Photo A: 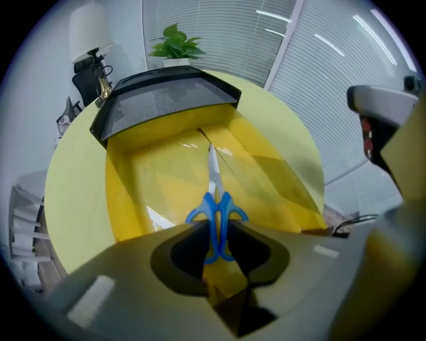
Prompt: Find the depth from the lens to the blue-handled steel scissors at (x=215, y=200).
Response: 12.2 cm.

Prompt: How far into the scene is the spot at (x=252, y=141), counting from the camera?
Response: 14.8 cm.

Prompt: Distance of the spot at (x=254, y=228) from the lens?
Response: 7.0 cm.

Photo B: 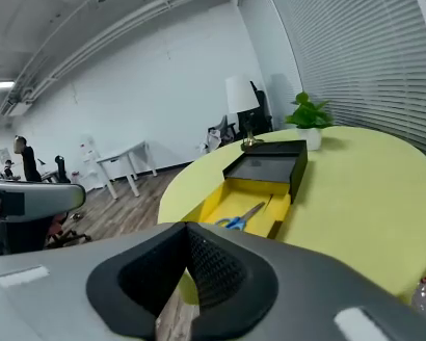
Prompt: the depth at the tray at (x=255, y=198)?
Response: 44.1 cm.

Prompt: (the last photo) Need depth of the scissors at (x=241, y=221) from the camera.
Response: 37.6 cm.

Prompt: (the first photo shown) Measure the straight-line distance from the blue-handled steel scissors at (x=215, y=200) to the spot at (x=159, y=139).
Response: 12.4 cm.

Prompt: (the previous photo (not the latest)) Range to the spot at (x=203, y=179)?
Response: 13.2 cm.

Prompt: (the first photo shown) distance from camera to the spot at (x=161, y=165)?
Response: 13.2 cm.

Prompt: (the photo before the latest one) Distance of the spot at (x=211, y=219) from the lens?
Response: 10.6 cm.

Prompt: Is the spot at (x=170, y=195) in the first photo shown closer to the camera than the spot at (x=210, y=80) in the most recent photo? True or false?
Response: True.

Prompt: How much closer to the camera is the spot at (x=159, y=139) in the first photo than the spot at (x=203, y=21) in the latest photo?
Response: 173.9 cm.

